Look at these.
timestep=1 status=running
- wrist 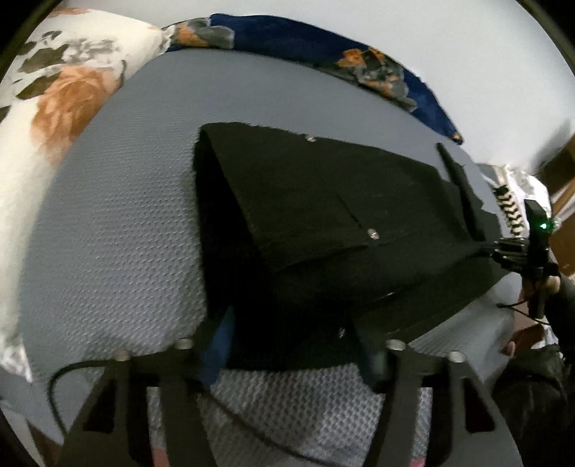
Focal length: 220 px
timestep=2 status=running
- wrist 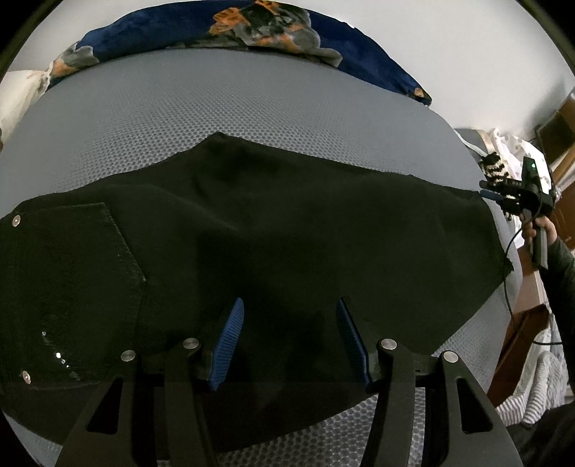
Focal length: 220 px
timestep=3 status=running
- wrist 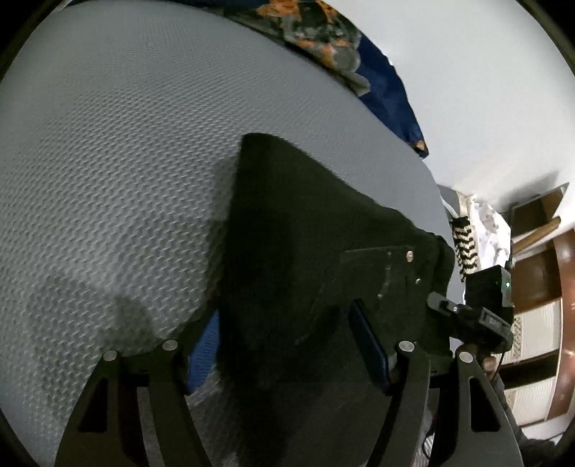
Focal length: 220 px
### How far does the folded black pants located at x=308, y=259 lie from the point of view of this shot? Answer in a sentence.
Measured from the camera, the folded black pants located at x=308, y=259 are 12.0 cm away.

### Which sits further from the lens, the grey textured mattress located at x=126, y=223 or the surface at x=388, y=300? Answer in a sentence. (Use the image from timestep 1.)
Of the surface at x=388, y=300 and the grey textured mattress located at x=126, y=223, the one with the larger depth is the surface at x=388, y=300.

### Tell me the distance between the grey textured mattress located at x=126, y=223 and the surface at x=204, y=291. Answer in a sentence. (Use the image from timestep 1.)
The direct distance between the grey textured mattress located at x=126, y=223 and the surface at x=204, y=291 works out to 8.7 cm.

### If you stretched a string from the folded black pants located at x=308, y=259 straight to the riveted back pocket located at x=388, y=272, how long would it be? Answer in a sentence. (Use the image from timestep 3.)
The 3D distance between the folded black pants located at x=308, y=259 and the riveted back pocket located at x=388, y=272 comes to 7.9 cm.

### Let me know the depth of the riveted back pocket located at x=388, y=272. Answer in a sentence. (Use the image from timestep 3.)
The image puts the riveted back pocket located at x=388, y=272 at a depth of 16.0 cm.

